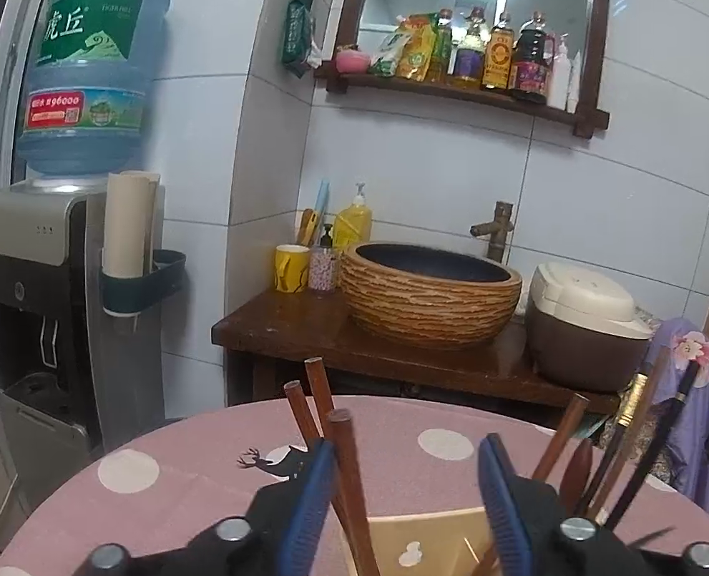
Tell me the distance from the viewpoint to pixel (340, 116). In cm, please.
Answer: 112.4 cm.
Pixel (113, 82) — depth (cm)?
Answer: The depth is 62.2 cm.
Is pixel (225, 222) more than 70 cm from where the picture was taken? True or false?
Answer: true
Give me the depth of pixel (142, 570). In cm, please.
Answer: That's 6.8 cm.
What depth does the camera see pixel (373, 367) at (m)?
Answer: It's about 0.760 m away.
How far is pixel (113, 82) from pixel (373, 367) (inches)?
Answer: It's about 27.3 in.
